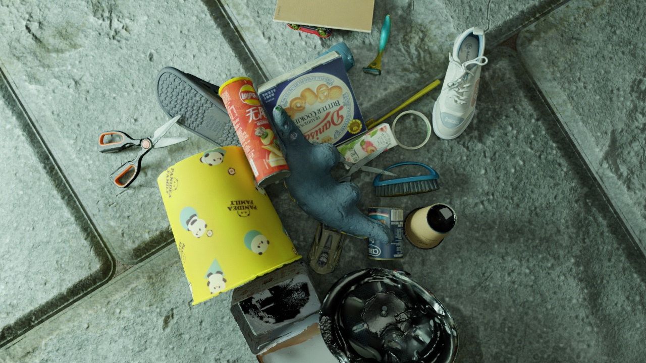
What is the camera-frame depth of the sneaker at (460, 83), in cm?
98.1
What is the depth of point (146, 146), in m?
0.989
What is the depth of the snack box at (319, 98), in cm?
96.4
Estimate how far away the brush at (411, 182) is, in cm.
99.6
